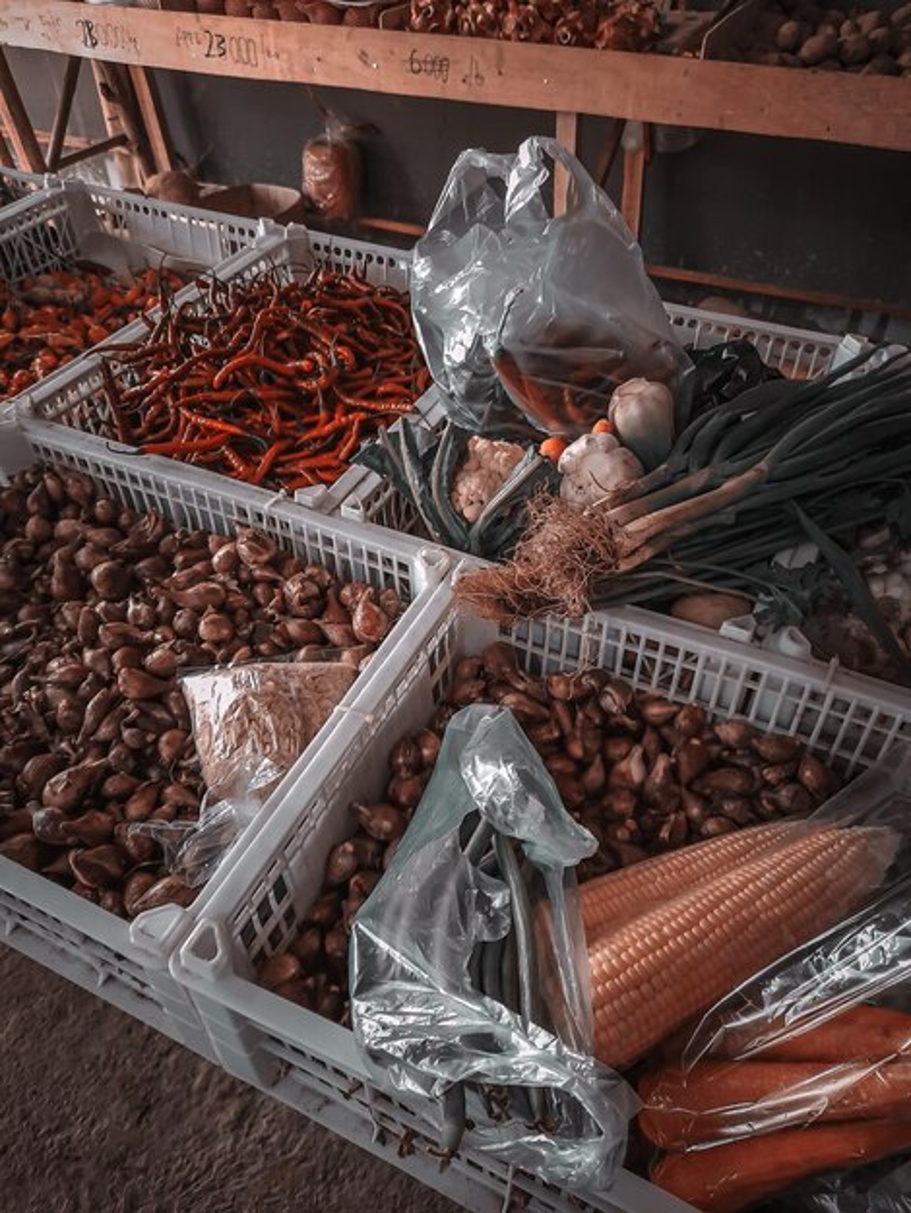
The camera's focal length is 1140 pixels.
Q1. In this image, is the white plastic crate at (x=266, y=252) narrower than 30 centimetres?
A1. no

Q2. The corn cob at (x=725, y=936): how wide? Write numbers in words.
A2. six centimetres

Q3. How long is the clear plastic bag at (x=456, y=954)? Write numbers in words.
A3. twenty-five centimetres

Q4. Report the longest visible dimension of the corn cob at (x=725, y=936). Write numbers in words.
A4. twenty centimetres

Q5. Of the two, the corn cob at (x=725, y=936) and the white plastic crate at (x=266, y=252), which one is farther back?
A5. the white plastic crate

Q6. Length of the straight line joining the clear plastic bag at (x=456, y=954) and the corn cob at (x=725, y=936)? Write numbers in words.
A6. fifteen centimetres

